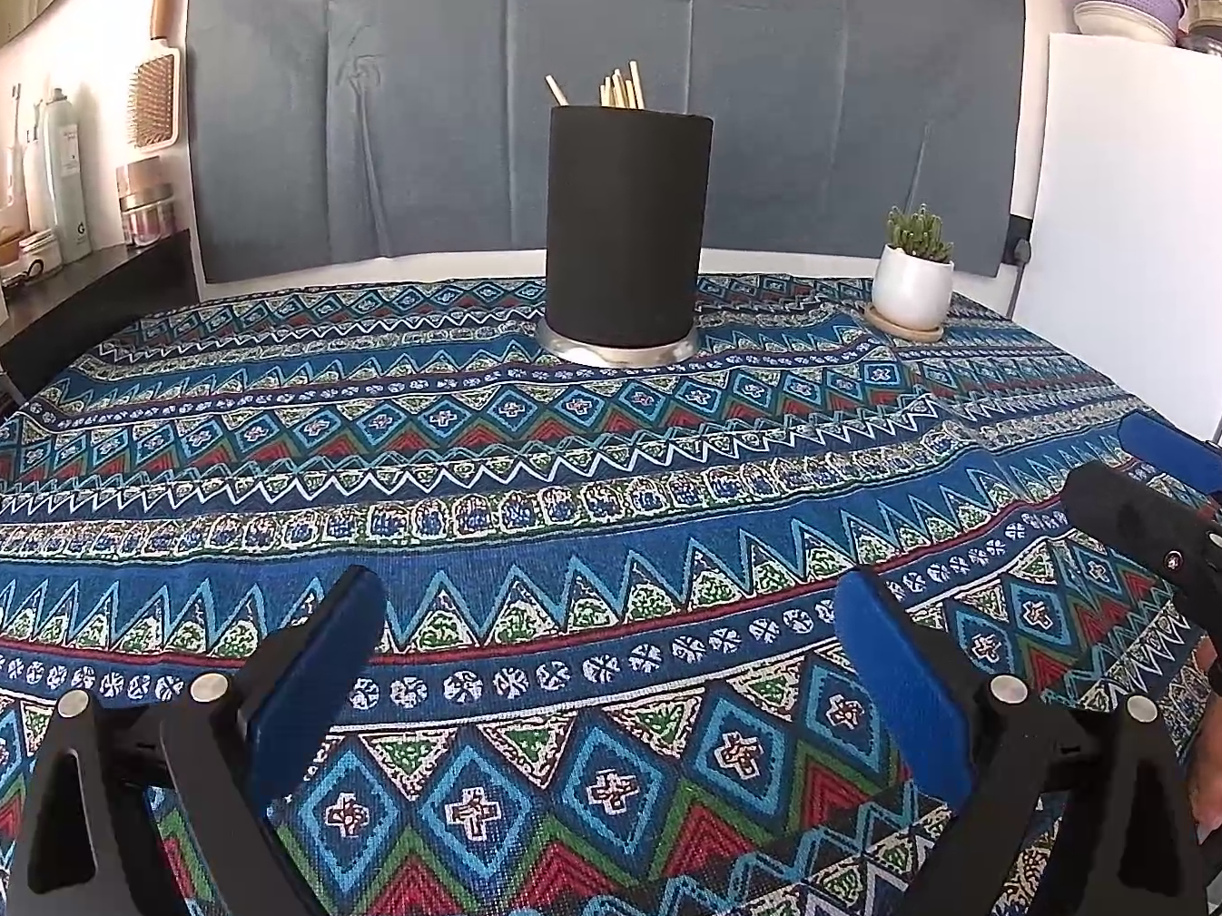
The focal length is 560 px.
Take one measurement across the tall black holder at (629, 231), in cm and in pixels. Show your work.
Real size ~ 10.0 cm
Edge pixels: (547, 233), (701, 243)
Apparent size = sqrt((701 - 547)**2 + (243 - 233)**2) = 154 px
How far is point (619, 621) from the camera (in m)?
0.180
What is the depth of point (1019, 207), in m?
0.710
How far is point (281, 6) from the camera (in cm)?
40.8
